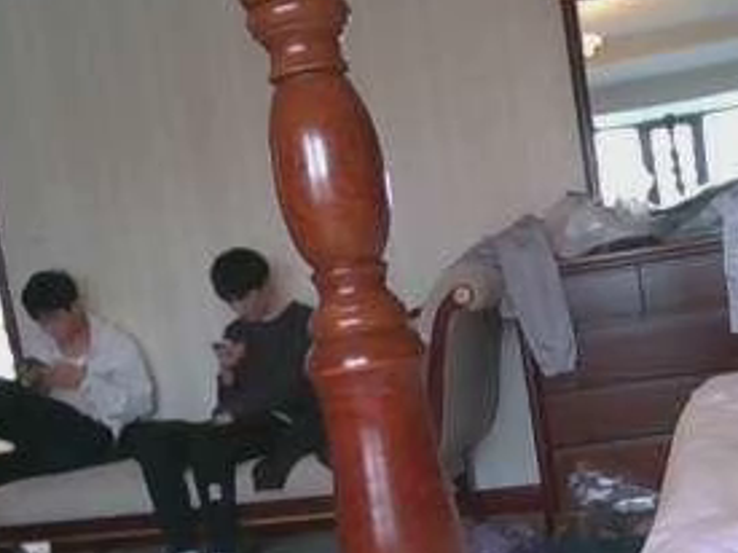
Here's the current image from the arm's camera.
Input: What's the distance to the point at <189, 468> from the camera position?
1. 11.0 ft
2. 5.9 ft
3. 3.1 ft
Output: 1
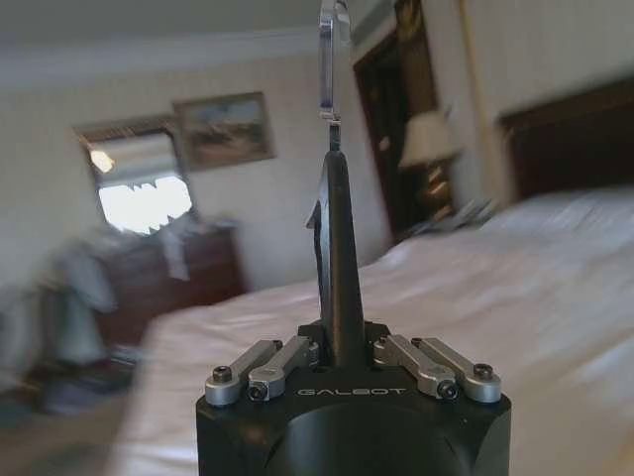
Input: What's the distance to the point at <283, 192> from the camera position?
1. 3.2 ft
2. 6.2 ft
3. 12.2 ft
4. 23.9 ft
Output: 3
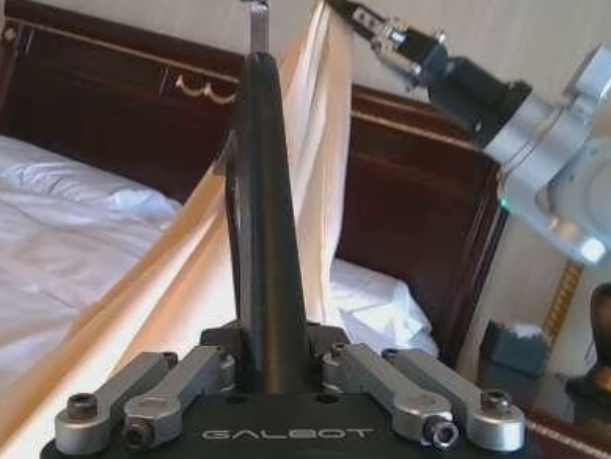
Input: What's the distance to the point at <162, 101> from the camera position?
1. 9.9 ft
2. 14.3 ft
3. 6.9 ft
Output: 3
